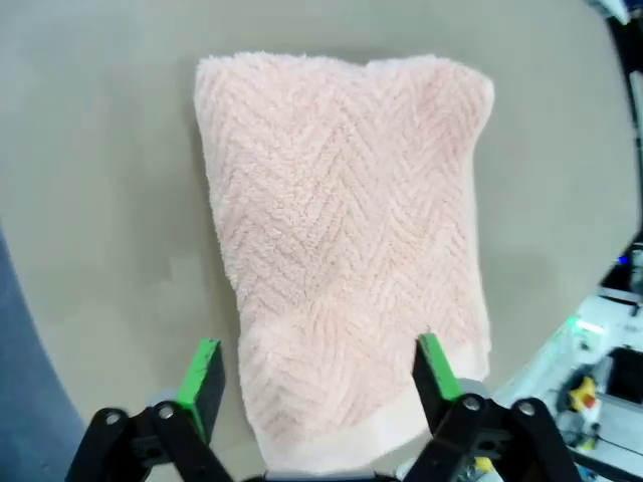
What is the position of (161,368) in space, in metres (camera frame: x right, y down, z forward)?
(-0.103, 0.078, 0.212)

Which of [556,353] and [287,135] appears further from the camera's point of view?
[556,353]

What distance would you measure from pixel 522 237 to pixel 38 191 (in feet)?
1.518

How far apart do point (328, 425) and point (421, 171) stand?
168 mm

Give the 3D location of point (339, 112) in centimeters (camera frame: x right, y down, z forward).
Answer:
(0.9, -7.0, 18.1)

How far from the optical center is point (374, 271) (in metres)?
0.218

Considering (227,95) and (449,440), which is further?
(227,95)

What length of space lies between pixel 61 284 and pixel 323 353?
0.161 metres

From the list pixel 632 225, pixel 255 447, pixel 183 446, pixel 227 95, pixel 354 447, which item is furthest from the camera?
pixel 632 225

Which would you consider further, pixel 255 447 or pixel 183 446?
pixel 255 447

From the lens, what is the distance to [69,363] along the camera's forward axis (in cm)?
18.2

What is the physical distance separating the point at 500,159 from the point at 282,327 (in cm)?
30.5

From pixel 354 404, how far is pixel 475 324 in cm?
11.9

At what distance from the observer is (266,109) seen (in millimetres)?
169

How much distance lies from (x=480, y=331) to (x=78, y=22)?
36.2 cm

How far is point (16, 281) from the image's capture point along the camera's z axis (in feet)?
0.532

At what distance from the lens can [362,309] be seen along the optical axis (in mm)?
215

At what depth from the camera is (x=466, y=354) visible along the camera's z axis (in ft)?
0.841

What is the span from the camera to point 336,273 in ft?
0.665

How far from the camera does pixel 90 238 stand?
0.185 meters

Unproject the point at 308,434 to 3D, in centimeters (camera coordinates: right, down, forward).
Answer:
(-0.7, 11.1, 19.8)

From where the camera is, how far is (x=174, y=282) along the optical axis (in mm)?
212

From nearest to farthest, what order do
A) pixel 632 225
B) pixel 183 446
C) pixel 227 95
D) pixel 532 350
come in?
pixel 183 446, pixel 227 95, pixel 532 350, pixel 632 225
